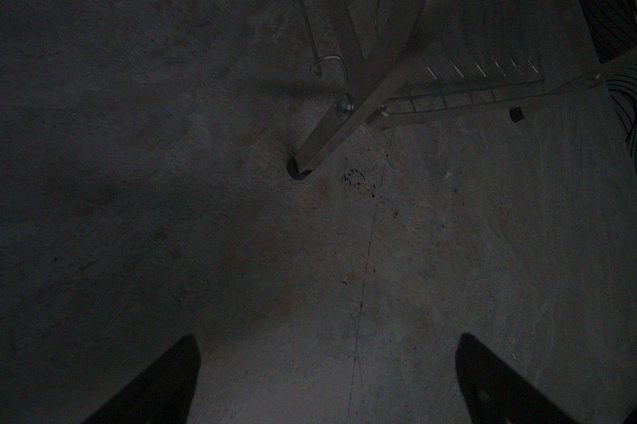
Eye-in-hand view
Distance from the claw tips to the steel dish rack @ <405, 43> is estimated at 97 millimetres.
